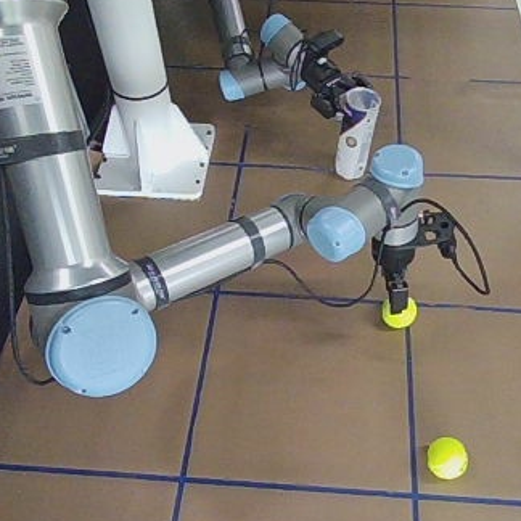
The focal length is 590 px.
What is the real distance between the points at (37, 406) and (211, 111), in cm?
91.5
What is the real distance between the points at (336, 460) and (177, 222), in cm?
66.2
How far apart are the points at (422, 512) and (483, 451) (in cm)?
16.2
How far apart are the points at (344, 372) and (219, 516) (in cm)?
35.4
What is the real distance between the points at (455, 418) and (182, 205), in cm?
78.4
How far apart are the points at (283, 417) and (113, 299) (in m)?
0.53
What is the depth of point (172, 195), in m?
1.41
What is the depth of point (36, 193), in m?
0.60
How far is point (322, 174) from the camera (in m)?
1.46
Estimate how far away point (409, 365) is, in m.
1.16
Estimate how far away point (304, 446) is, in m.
1.06
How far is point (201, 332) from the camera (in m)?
1.20
